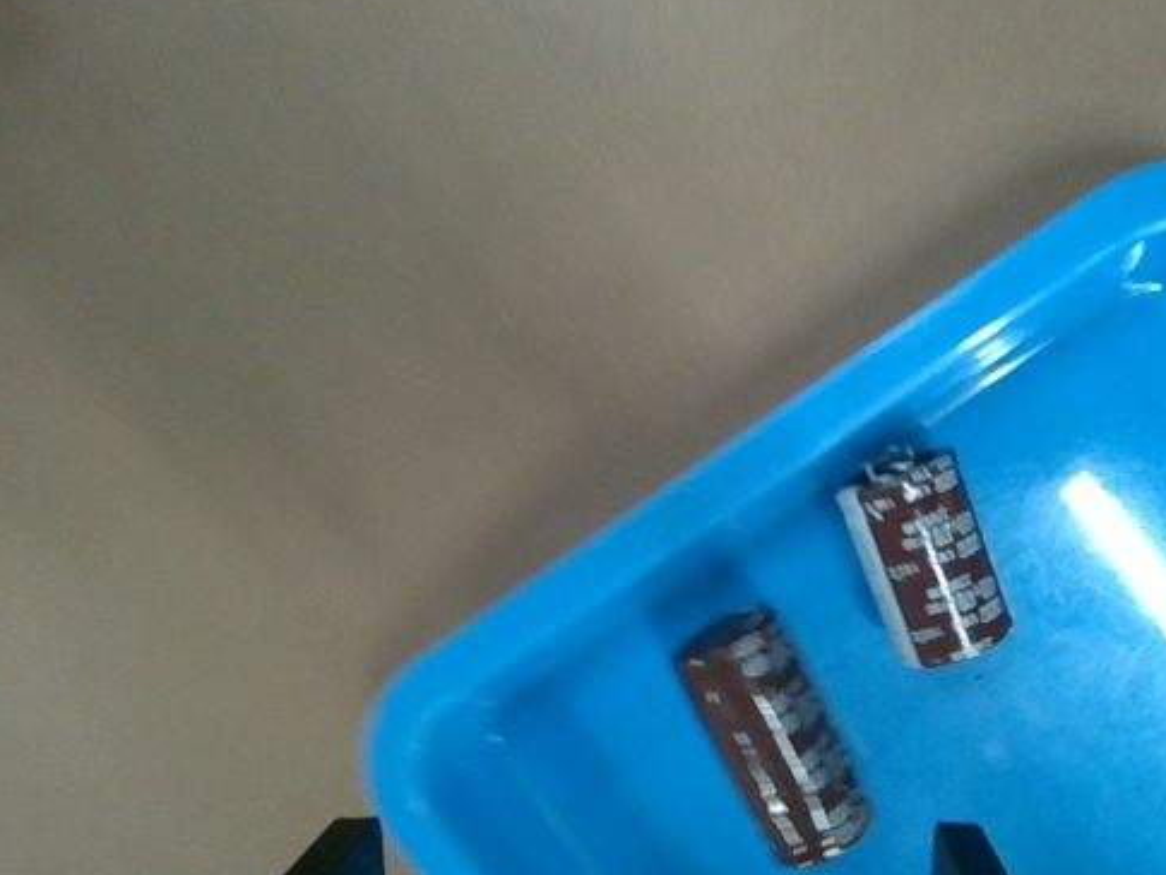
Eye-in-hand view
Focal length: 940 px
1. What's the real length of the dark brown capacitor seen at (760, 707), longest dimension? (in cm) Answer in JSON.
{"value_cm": 6.3}
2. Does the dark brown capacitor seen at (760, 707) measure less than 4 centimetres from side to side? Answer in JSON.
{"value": true}
